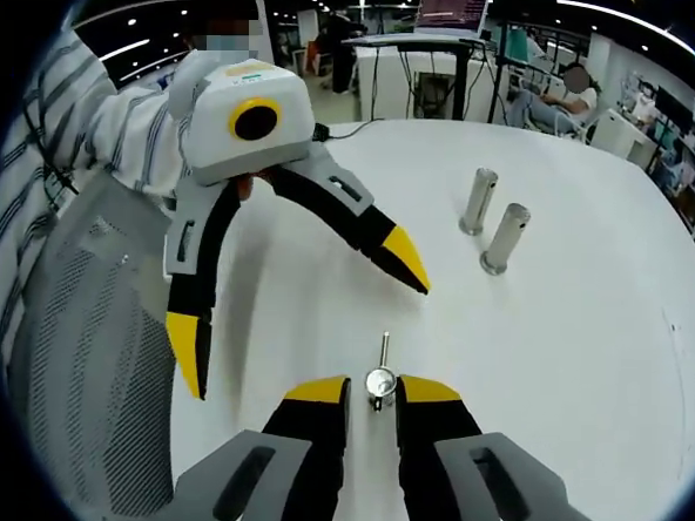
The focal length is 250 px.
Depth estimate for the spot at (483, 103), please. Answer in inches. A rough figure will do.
54
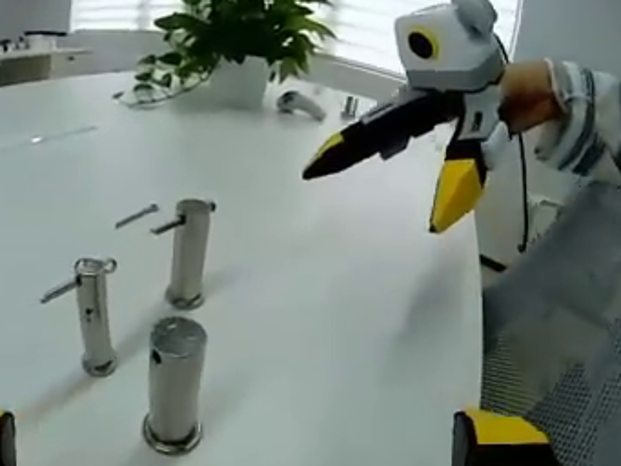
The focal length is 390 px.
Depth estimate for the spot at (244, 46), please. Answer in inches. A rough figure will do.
30
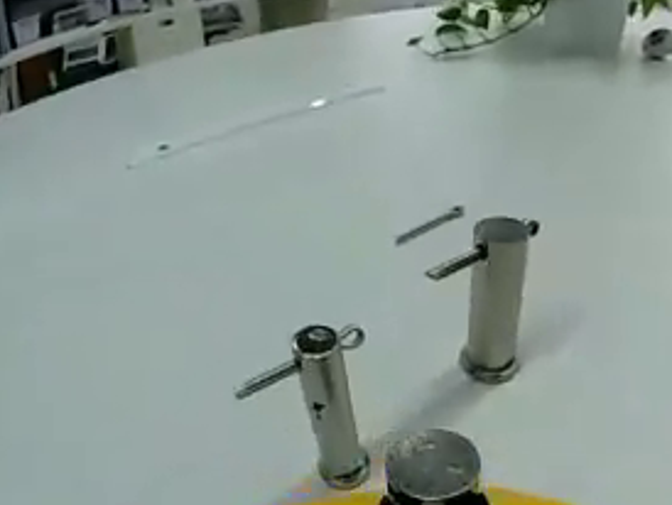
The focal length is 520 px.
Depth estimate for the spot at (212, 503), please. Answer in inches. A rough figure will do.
7
